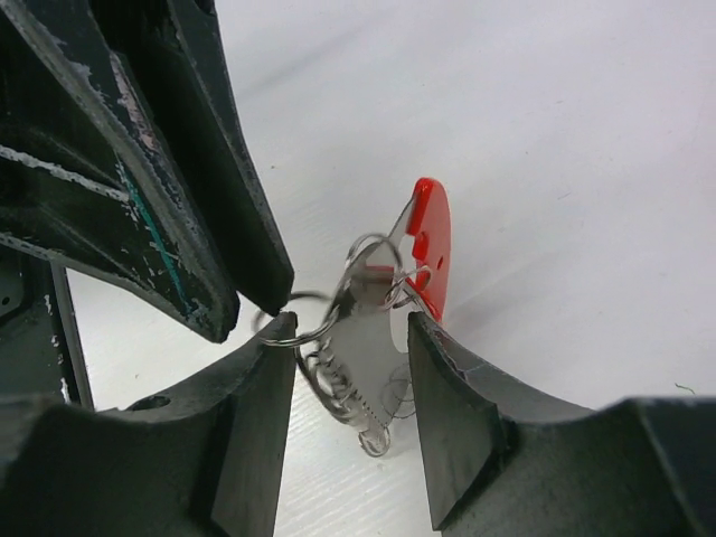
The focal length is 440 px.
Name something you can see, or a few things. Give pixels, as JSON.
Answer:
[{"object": "red-capped key", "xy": [427, 246]}, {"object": "keyring", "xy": [294, 339]}]

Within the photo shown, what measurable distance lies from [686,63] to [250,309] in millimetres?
327

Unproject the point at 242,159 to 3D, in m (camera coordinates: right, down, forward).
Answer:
(-0.028, -0.027, 0.106)

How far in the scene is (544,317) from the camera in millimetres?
242

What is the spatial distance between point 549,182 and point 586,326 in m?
0.092

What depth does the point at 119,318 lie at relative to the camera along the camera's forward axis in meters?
0.300

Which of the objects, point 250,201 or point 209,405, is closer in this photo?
point 209,405

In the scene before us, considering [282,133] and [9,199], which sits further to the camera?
[282,133]

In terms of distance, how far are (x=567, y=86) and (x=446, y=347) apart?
0.265 meters

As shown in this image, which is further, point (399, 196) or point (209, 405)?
point (399, 196)

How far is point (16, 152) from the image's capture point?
0.100 m

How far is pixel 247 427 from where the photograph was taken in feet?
0.272

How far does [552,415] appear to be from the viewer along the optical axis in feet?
0.209

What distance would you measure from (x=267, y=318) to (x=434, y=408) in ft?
0.612

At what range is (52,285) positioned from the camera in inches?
12.61

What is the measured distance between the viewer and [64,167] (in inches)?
3.87

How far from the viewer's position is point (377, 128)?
1.033 ft

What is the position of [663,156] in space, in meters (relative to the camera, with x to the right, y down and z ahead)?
(0.186, -0.069, 0.263)
